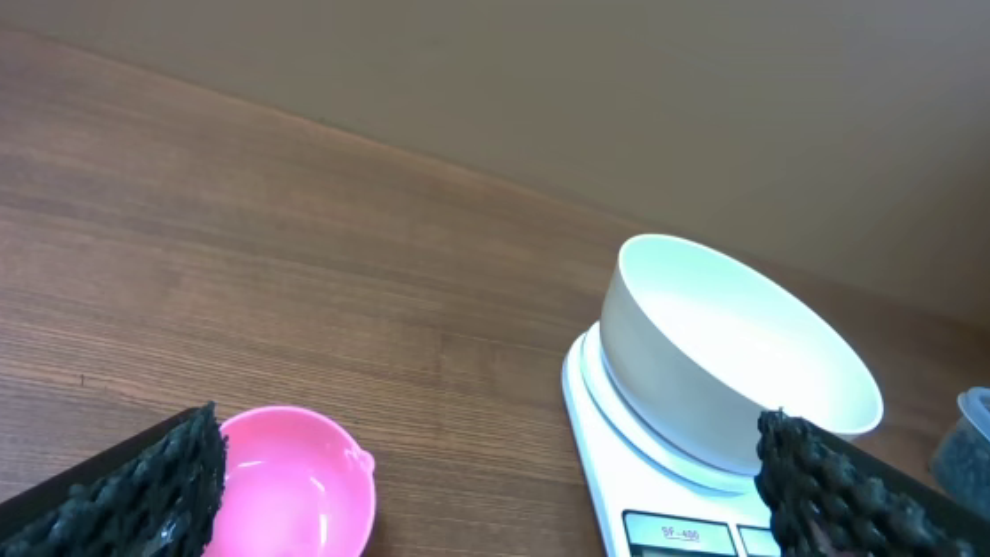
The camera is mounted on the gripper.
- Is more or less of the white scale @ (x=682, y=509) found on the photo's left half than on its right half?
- less
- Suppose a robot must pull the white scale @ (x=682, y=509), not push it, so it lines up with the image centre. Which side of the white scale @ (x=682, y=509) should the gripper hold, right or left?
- left
